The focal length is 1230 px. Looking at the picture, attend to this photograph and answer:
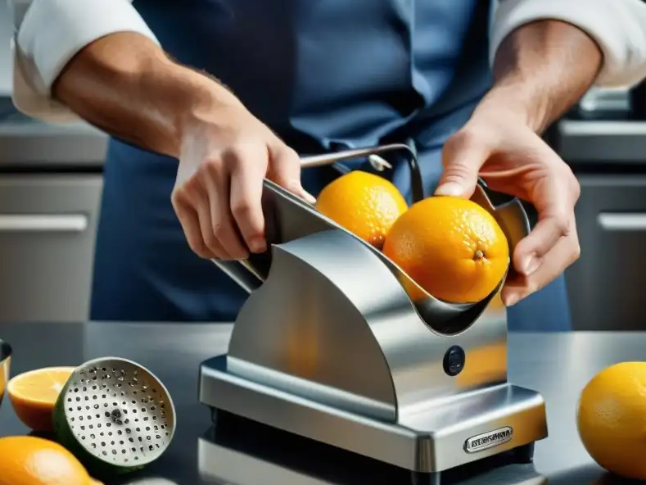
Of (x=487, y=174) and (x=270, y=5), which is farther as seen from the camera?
(x=270, y=5)

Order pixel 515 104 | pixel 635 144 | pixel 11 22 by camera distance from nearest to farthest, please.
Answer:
pixel 515 104, pixel 635 144, pixel 11 22

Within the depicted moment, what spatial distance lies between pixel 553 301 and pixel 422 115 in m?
0.28

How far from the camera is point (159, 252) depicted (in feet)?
4.82

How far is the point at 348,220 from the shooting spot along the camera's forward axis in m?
0.91

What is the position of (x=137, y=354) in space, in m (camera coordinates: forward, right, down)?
(1.17, -0.18, 0.11)

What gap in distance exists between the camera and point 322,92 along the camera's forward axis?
56.1 inches

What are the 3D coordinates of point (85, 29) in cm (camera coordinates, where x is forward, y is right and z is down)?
(125, -24, -21)

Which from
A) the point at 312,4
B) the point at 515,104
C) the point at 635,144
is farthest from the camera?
the point at 635,144

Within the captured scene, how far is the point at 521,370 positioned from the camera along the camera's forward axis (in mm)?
1126

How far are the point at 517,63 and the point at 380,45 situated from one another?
17cm

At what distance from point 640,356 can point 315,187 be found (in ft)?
1.42

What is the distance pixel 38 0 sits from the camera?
131cm

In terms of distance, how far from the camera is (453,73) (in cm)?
148

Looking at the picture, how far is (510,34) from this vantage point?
1.38 m

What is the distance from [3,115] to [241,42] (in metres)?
1.29

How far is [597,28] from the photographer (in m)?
1.36

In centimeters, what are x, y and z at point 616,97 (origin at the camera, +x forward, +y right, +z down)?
(281, 67, -33)

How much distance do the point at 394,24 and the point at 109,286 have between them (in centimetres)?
47

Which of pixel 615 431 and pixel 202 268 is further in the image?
pixel 202 268

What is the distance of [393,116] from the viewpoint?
4.72 ft

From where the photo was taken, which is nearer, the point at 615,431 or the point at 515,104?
the point at 615,431

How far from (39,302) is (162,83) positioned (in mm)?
1387
